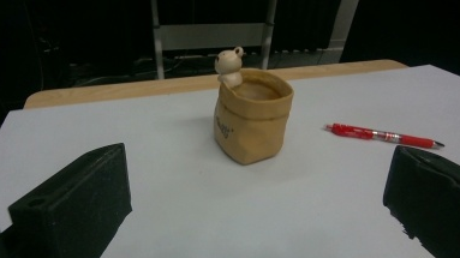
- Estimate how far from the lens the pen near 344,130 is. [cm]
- 33.8 centimetres
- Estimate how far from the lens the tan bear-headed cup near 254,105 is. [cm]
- 23.7 centimetres
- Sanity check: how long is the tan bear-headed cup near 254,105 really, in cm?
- 10.7 centimetres
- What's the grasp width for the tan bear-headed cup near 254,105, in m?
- 0.075 metres
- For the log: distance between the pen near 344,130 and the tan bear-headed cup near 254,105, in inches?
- 6.4 inches
